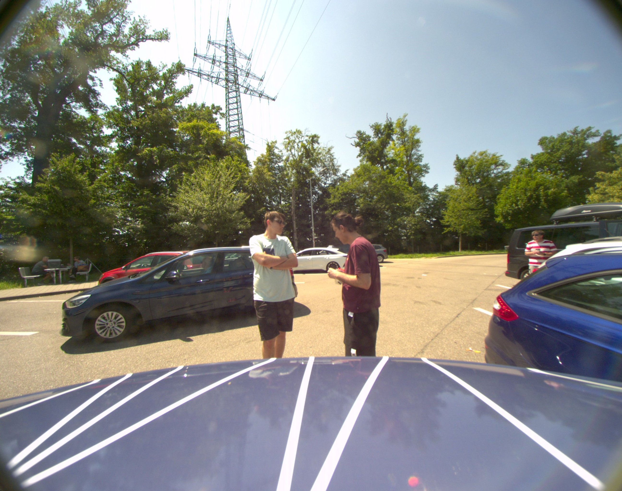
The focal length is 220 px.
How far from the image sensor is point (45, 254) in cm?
1607

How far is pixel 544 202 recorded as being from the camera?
76.6 feet

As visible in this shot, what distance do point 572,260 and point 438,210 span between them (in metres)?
36.2

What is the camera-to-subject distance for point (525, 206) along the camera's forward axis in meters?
24.0

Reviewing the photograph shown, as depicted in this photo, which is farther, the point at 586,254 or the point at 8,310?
the point at 8,310

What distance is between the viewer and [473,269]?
1262 centimetres

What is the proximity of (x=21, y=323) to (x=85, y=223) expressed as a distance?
371 inches

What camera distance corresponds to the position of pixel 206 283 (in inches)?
170

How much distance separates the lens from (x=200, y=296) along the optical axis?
4169 millimetres

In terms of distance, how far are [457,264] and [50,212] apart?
24.3 meters

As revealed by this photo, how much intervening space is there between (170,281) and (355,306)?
12.4 feet

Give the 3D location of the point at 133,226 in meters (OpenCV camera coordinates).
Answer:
(-17.16, -2.05, 20.96)

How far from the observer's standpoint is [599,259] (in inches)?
121

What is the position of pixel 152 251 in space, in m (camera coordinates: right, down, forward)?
(-14.45, 0.31, 19.76)

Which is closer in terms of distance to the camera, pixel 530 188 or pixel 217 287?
pixel 217 287

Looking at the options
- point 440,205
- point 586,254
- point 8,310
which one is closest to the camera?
point 586,254

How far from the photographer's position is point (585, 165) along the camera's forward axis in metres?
44.6

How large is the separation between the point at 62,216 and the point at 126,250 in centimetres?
878

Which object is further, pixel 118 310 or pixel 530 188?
pixel 530 188

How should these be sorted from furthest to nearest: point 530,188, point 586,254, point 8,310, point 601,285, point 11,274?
point 530,188 > point 11,274 > point 8,310 > point 586,254 > point 601,285

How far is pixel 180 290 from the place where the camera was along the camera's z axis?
407 centimetres

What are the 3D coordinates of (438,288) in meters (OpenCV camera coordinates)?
(4.51, 1.43, 7.82)

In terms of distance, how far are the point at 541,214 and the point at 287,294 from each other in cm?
3275
